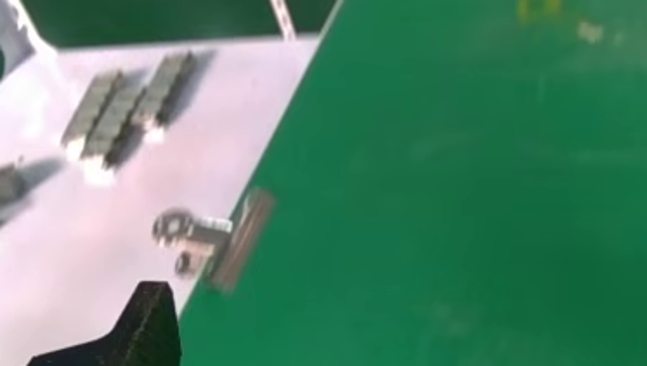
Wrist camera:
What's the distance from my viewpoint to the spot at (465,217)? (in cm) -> Depth: 42.1 centimeters.
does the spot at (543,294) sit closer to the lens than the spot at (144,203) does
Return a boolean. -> true
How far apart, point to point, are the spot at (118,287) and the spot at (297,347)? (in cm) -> Somewhere around 29.0 centimeters.
